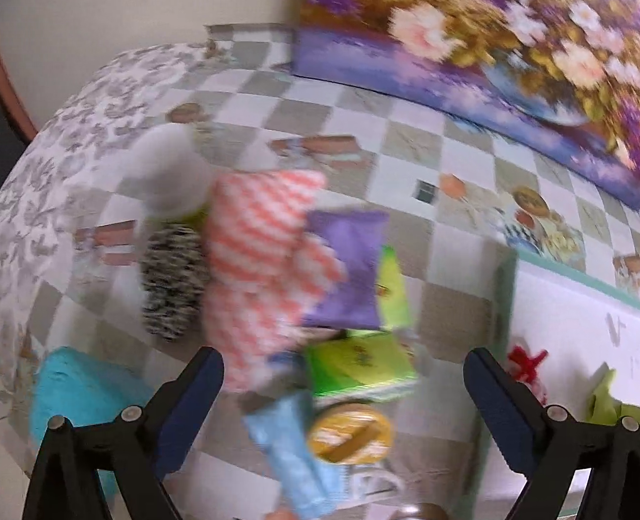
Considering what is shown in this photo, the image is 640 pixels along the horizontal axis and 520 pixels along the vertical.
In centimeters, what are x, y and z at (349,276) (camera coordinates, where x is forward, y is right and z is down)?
(20.2, 2.0, 1.1)

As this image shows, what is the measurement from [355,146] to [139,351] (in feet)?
0.923

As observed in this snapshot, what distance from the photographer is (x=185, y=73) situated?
1.216 feet

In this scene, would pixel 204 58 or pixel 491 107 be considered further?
pixel 204 58

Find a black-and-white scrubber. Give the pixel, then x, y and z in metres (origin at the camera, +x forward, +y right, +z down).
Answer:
(171, 282), at (0.179, -0.097, 0.014)

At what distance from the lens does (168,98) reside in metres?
0.342

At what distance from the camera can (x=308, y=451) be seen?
0.548 ft

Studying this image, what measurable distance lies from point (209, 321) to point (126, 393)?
81mm

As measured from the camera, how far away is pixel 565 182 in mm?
292

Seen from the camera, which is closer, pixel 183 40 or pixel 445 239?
pixel 445 239

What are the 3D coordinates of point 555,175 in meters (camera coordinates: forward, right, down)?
(0.296, 0.307, -0.114)

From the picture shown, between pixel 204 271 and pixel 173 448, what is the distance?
15.4 cm

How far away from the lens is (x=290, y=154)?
29.2 cm

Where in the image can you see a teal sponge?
[82,395]

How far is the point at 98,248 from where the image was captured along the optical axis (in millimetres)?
247

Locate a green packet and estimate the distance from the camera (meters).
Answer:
[358,361], 0.176 meters

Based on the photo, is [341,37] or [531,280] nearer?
[531,280]

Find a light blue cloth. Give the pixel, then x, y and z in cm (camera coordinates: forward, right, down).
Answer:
(294, 454), at (16.6, -1.9, 12.6)

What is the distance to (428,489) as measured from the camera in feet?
0.552

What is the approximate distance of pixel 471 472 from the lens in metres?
0.171

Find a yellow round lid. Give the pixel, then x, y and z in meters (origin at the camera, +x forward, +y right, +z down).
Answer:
[348, 435], at (0.152, 0.015, 0.100)

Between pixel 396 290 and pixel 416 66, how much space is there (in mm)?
277

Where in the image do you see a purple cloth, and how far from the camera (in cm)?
(348, 267), 20.4 cm
